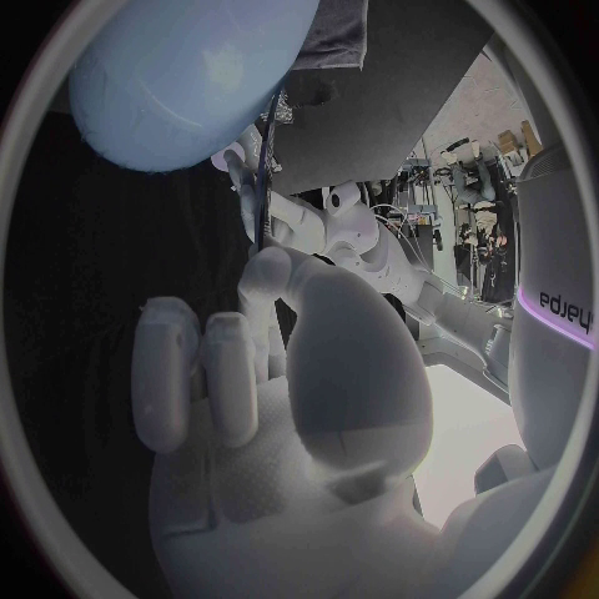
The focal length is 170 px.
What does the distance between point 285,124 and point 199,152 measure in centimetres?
30.7

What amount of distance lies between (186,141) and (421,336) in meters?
3.83

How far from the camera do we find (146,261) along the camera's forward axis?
1.612 feet

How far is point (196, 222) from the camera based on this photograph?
77.1cm

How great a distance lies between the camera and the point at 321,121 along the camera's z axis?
288 mm

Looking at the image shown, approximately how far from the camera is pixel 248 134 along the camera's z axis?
0.28m

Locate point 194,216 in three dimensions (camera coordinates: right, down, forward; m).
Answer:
(-0.535, -0.347, 0.752)

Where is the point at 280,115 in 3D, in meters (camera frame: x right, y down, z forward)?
(-0.029, -0.284, 0.250)

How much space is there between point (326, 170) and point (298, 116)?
0.24 m

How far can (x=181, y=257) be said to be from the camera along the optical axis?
26.53 inches

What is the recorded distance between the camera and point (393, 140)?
329mm

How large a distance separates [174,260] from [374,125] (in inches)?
32.69

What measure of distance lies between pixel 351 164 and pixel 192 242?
771 mm

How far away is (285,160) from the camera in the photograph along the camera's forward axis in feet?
1.38

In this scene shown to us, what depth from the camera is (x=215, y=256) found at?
92.6 cm

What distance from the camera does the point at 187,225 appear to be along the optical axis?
0.71 metres

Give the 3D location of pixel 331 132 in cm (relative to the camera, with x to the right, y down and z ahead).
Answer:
(8.7, -31.9, 32.4)

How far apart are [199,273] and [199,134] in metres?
0.85
